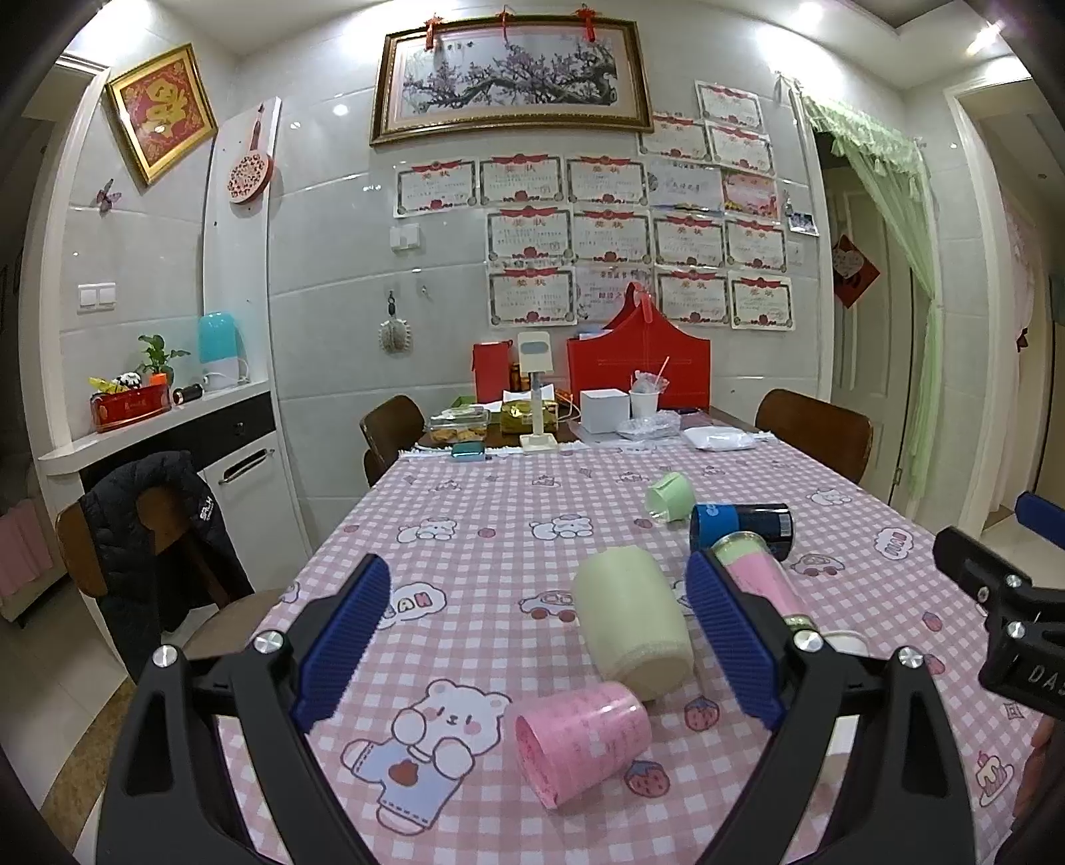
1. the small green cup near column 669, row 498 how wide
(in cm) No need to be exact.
~6 centimeters
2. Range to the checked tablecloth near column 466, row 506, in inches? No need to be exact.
~23 inches
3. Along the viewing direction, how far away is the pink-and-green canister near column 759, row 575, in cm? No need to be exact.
~28 centimeters
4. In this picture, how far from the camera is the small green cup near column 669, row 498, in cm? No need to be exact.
~48 centimeters
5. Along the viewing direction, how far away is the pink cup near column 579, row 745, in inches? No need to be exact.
~7 inches
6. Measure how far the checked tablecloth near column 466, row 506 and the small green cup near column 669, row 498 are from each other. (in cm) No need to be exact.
~29 centimeters
